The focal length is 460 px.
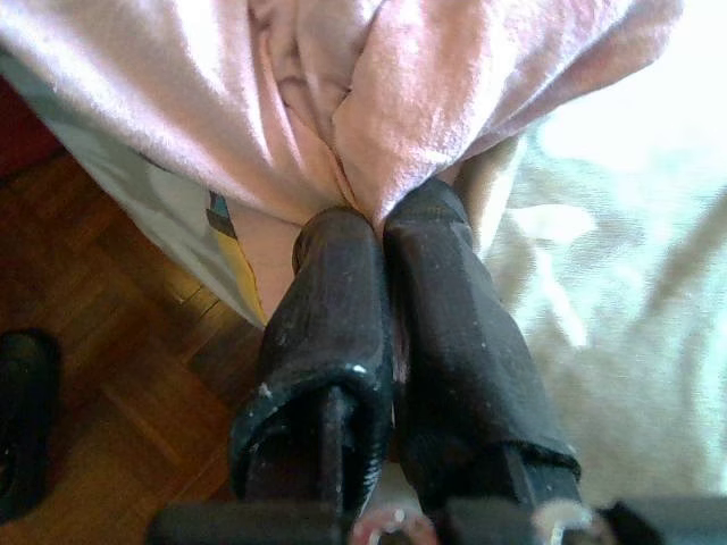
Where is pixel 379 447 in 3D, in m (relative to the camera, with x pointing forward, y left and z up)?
(0.062, -0.003, -0.025)

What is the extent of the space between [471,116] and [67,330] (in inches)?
29.33

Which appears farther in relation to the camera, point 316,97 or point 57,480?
point 57,480

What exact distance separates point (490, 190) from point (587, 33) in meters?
0.037

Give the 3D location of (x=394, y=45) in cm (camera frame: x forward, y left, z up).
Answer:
(7.1, -0.6, 3.5)

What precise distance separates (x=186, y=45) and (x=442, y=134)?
0.049 meters

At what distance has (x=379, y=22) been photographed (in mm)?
73

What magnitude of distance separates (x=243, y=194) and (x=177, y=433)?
645 mm

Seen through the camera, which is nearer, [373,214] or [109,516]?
[373,214]

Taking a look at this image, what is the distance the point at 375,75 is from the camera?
0.239ft

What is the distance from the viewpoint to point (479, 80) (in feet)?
0.225

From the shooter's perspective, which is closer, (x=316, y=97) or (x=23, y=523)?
(x=316, y=97)

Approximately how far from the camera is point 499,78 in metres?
0.070

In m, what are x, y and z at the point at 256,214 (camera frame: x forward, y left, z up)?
(0.106, 0.024, 0.013)

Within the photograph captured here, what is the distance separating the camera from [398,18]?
7.2 cm

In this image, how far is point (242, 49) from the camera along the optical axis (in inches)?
3.32

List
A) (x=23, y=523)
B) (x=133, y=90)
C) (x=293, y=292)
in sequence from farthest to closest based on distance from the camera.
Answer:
(x=23, y=523) → (x=133, y=90) → (x=293, y=292)

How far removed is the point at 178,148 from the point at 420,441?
7.1cm

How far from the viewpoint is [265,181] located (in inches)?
3.68

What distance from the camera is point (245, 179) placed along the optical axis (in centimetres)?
9.4

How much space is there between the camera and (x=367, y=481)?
6.4 cm

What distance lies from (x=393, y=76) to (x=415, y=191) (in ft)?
0.066

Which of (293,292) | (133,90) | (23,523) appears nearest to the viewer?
(293,292)
